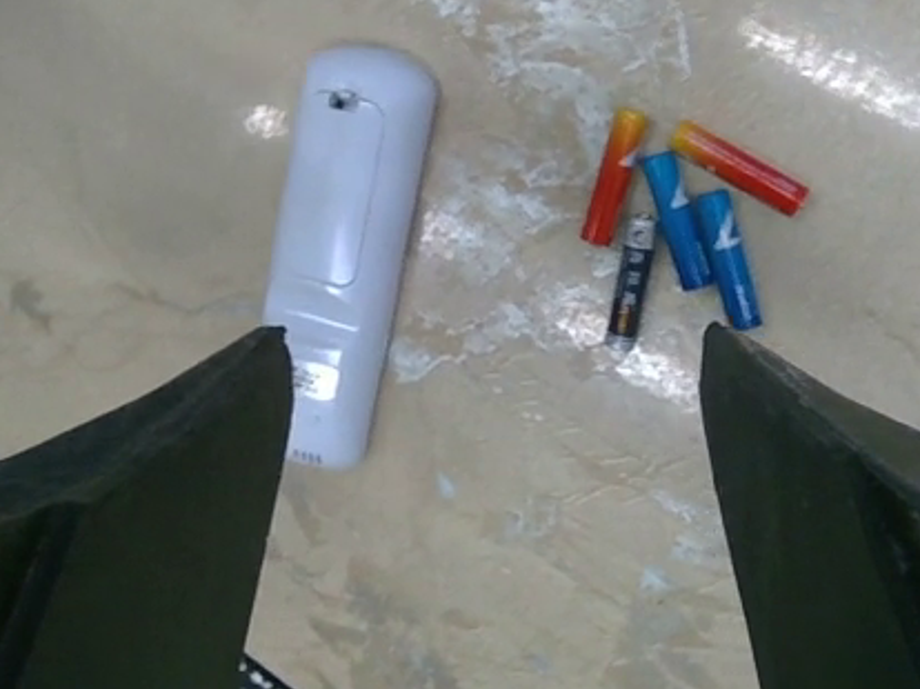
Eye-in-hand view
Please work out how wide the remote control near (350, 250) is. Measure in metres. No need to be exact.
The remote control near (350, 250) is approximately 0.05 m in width.
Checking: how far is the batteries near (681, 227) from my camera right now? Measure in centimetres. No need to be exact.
The distance from the camera to the batteries near (681, 227) is 27 cm.
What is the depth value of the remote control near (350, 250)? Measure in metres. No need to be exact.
The distance from the camera to the remote control near (350, 250) is 0.28 m.
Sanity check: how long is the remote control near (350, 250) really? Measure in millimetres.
The true length of the remote control near (350, 250), not its pixel size, is 140 mm.
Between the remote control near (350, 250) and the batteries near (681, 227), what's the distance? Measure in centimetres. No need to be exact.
The batteries near (681, 227) lies at a distance from the remote control near (350, 250) of about 10 cm.
